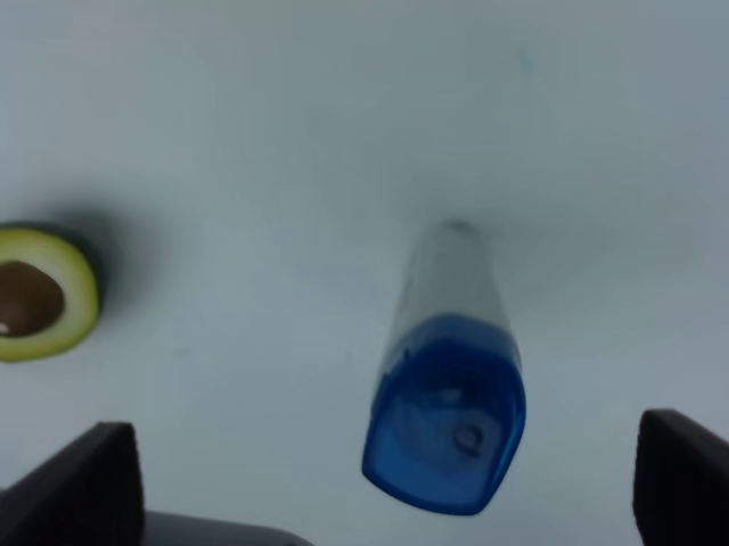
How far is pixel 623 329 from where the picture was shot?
32.1cm

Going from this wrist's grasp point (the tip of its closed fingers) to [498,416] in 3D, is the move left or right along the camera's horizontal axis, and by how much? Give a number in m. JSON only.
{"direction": "right", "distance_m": 0.028}

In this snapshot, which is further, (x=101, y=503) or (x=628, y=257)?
(x=628, y=257)

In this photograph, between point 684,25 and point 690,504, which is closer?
point 690,504

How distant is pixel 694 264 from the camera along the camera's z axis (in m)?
0.311

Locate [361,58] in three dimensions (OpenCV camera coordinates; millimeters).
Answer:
(-3, -94, 302)

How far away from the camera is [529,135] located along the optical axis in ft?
0.996

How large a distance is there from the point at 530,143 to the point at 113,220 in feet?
0.621

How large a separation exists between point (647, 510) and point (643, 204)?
0.218 metres

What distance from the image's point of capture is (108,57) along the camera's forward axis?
1.006 feet

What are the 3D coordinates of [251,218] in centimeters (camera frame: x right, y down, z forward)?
(-5.3, -2.6, 31.6)

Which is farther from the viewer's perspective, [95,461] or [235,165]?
[235,165]

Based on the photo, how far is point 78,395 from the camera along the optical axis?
1.108 feet

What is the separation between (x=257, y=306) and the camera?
1.066ft

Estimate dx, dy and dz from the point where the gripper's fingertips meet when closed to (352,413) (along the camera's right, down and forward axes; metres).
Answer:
(-0.010, 0.037, 0.216)

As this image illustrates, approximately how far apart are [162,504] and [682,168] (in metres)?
0.293

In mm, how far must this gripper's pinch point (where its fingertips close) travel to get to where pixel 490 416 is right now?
49

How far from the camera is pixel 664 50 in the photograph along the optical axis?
295 mm

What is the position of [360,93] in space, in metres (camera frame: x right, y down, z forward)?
(-0.003, -0.079, 0.304)

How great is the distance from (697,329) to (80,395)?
291 mm

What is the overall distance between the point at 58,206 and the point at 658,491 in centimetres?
28.4

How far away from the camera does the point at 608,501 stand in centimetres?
34.2

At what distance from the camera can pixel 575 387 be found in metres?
0.329

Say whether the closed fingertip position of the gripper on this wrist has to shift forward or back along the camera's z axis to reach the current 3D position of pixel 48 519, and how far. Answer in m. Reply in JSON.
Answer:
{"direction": "back", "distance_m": 0.030}

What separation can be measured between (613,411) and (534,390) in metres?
0.038
